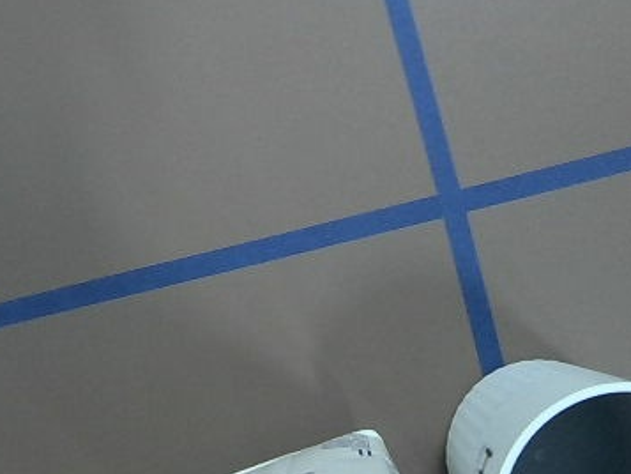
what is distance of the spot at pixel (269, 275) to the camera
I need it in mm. Roughly 339 mm.
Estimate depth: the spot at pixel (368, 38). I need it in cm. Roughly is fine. 34 cm from the camera.
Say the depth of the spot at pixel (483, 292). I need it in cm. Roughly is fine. The spot at pixel (483, 292) sits about 34 cm away.
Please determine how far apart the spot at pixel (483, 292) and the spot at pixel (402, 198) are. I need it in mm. Roughly 51 mm in a straight line.
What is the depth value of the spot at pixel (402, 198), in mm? Somewhere near 342 mm.
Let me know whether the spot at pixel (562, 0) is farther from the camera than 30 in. no
